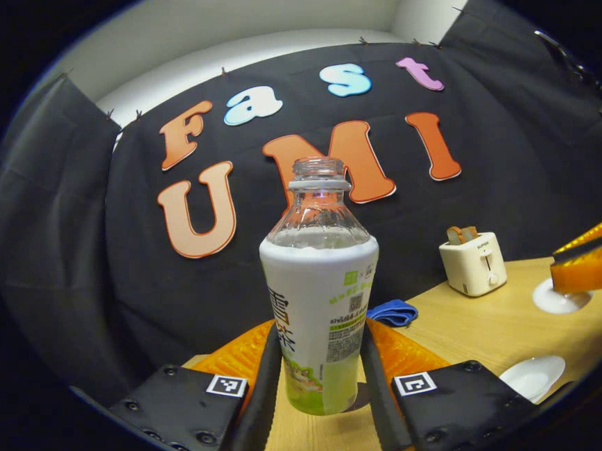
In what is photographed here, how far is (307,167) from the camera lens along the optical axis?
0.320 feet

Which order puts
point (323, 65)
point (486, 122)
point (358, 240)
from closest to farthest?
point (358, 240) → point (486, 122) → point (323, 65)

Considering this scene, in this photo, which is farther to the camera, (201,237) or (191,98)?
(191,98)

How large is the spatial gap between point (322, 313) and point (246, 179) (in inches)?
24.73

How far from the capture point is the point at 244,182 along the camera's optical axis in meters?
0.653

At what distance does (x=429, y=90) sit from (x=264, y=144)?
766 millimetres

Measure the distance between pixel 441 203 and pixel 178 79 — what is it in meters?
1.658

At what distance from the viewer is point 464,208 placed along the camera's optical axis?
0.608 m

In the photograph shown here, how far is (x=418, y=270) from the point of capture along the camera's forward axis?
616 millimetres

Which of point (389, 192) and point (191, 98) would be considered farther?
point (191, 98)

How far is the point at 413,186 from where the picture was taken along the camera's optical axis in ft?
2.096

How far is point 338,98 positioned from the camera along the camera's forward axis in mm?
707

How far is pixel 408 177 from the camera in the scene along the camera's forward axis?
644 mm

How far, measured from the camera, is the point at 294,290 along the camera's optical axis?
0.088 m

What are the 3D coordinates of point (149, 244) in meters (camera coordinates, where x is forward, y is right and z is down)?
(0.644, -0.532, 0.073)

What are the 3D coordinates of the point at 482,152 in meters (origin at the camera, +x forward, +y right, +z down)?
(0.590, 0.683, -0.319)

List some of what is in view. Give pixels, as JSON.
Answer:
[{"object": "uncapped water bottle", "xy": [319, 297]}, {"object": "white teacup", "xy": [532, 375]}]

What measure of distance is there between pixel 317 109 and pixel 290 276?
79.7 cm
